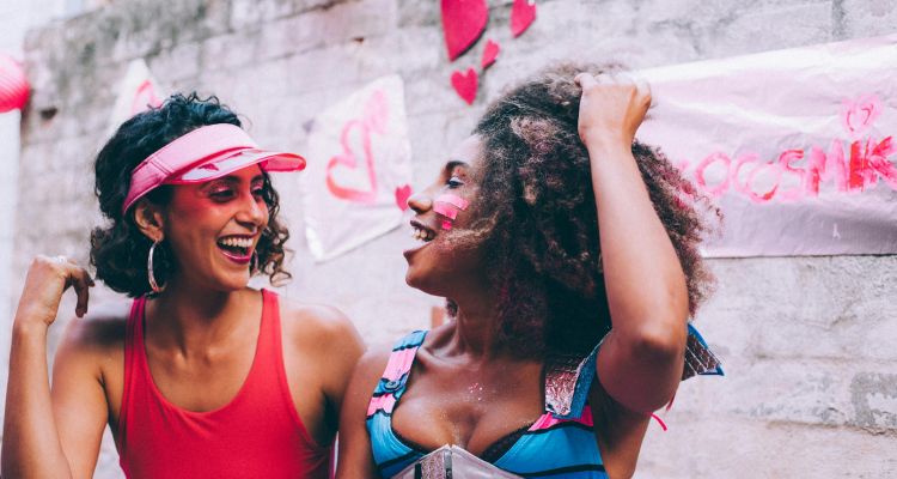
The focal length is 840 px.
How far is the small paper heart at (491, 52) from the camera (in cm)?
412.9
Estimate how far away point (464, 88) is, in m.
4.227
